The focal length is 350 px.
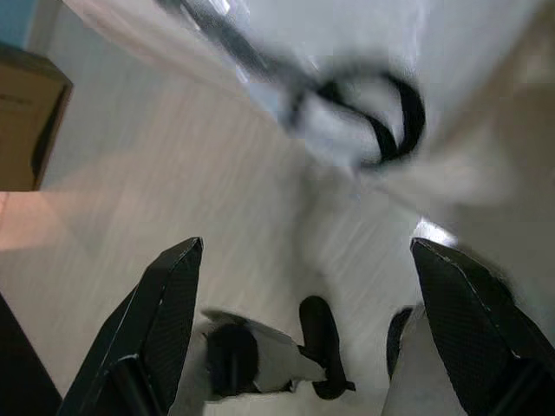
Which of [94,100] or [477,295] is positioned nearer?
[477,295]

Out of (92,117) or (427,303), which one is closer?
(427,303)

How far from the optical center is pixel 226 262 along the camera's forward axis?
0.76 m

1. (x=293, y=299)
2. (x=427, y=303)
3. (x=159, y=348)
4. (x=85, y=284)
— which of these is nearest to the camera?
(x=159, y=348)

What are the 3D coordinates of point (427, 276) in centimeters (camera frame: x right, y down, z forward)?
(4.5, 2.2, 10.6)

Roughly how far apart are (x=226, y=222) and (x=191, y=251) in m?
0.66

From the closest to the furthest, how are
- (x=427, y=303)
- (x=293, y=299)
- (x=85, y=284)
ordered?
(x=427, y=303), (x=293, y=299), (x=85, y=284)

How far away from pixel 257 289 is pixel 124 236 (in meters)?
0.42

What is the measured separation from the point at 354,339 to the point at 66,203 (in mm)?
958

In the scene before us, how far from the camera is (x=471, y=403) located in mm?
80

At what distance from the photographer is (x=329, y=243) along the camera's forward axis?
64.7 centimetres

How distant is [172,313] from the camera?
0.271 feet

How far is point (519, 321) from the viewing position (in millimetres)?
74

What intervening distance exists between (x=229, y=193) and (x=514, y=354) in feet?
2.33

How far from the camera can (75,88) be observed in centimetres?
110.5

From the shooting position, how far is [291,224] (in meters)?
0.69

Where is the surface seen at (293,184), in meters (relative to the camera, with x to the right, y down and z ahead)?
(0.029, -0.037, 0.681)

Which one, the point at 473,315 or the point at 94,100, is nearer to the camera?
the point at 473,315

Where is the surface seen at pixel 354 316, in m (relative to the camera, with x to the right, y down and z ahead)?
(0.133, 0.200, 0.623)

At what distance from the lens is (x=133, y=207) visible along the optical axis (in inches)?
35.76

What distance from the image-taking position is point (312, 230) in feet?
2.18

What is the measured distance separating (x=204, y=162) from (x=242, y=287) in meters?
0.29

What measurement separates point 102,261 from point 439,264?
1029 mm
